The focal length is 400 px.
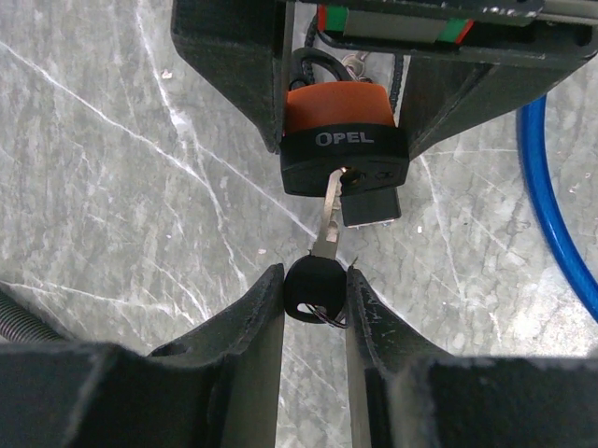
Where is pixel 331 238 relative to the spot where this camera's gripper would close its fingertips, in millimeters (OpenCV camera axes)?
(5, -13, 4)

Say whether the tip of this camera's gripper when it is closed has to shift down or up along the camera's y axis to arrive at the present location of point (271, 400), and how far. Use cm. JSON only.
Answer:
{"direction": "down", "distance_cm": 2.9}

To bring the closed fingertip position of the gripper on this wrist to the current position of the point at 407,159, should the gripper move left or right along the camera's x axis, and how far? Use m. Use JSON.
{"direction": "right", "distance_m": 0.031}

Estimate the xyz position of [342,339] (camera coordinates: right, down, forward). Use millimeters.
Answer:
(30, 78, 271)

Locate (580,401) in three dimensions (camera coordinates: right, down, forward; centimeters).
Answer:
(2.2, 1.4, 3.0)

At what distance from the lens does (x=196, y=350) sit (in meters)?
0.076

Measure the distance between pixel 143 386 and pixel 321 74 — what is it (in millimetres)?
235

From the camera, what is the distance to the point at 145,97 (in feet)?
0.986

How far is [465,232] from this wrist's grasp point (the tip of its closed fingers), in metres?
0.126

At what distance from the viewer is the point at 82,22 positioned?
1.022ft

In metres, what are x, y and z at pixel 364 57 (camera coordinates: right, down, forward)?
(0.040, -0.101, 0.241)

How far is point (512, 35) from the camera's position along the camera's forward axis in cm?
8.0

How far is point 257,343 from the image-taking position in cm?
8.6

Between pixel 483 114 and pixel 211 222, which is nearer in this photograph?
pixel 483 114

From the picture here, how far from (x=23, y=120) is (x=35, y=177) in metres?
0.046

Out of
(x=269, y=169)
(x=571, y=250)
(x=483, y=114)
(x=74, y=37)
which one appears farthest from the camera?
(x=74, y=37)

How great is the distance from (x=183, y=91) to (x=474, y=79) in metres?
0.237

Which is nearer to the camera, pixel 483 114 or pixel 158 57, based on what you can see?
pixel 483 114

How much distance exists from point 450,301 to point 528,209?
7.1 cm

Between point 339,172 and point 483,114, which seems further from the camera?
point 339,172

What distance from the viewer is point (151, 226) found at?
313 mm

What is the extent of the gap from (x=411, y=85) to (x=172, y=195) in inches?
8.37

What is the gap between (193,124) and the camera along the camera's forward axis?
0.289m

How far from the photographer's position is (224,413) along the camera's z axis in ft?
0.205

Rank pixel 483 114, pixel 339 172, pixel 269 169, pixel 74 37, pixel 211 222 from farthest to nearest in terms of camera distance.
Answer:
pixel 74 37 > pixel 211 222 > pixel 269 169 > pixel 339 172 > pixel 483 114

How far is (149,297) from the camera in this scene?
0.322m

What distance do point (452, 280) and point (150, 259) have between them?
0.724ft
